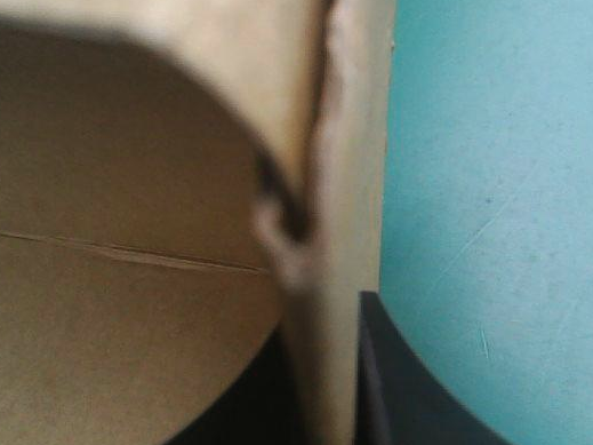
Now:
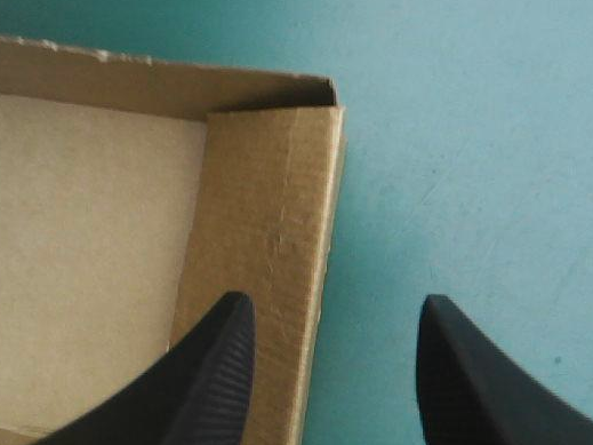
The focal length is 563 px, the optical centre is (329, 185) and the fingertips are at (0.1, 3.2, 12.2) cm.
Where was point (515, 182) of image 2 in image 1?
out of view
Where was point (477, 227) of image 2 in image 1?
[549, 279]
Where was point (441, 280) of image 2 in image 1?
[497, 353]
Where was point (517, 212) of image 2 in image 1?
out of view
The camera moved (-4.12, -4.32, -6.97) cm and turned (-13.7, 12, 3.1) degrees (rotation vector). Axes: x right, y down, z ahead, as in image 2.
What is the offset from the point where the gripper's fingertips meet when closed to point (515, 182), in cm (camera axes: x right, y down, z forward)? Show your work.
Match in image 1: out of view, so can't triangulate
Depth ≈ 29.7 cm
Right of the camera = (x - centre x) · depth / focal length = (515 - 329) · 29.7 / 563 = 9.8 cm
Down from the camera = (y - centre y) · depth / focal length = (182 - 185) · 29.7 / 563 = -0.2 cm
Offset = (right, down, depth) - fingertips = (9.8, -0.2, 29.7) - (0.1, 3.2, 12.2) = (9.7, -3.4, 17.5) cm
If I closed now, would that point be between the fingertips? no
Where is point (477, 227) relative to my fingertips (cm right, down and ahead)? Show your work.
Match in image 1: (549, 279)
Lens distortion: small
Corrected for the turn = (549, 279) rotated by (13.7, -12, -3.1) degrees = (421, 133)
Parallax in y = 133 - 227 = -94 px
Pixels from centre = 133 - 185 = -52 px
Depth = (focal length · move down - pixels from centre · move ahead) / parallax = (563 · (-4.32) - (-52) · (-6.97)) / (-94) = (-2432.16 - 362.44) / (-94) = -2794.6 / (-94) = 29.7 cm
Right of the camera = (x - centre x) · depth / focal length = (477 - 329) · 29.7 / 563 = 7.8 cm
Down from the camera = (y - centre y) · depth / focal length = (227 - 185) · 29.7 / 563 = 2.2 cm
Offset = (right, down, depth) - fingertips = (7.8, 2.2, 29.7) - (0.1, 3.2, 12.2) = (7.7, -1.0, 17.5) cm
If I closed now, would that point be between the fingertips? no
